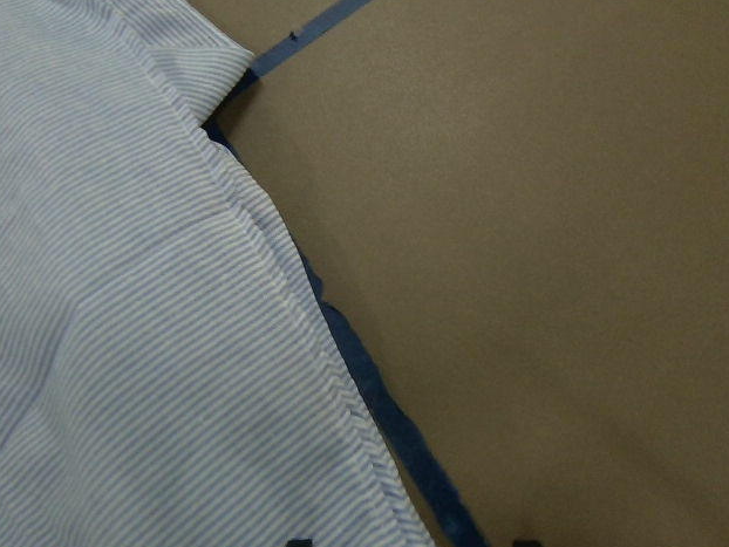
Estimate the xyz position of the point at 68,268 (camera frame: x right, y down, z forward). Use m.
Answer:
(-0.093, -0.001, 0.170)

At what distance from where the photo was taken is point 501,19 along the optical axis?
8.27 inches

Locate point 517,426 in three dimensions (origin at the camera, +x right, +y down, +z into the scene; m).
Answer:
(0.046, 0.046, 0.163)

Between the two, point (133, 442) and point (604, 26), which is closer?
point (133, 442)

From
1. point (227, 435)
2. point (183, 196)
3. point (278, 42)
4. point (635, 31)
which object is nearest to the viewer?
point (227, 435)

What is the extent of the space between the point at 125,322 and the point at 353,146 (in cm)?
10.1

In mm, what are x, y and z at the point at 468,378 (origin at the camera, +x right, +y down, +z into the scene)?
(32, 33, 170)

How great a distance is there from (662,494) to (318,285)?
121mm

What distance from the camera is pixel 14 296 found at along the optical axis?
0.580ft

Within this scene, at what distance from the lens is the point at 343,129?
20.8 centimetres

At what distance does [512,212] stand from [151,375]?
0.126m

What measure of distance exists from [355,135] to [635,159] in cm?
9.9

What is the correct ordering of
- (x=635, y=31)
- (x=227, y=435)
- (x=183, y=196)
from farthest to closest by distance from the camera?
(x=635, y=31), (x=183, y=196), (x=227, y=435)

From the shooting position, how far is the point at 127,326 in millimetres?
162

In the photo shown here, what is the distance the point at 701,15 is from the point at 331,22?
0.140 meters

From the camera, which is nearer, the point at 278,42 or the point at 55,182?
the point at 55,182

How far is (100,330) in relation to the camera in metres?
0.162

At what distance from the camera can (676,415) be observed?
0.508ft

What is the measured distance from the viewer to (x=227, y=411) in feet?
0.504

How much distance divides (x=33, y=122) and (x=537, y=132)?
0.178 metres

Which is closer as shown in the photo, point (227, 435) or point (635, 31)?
point (227, 435)

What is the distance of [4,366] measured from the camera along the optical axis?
7.00 inches

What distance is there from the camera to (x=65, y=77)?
0.200 meters
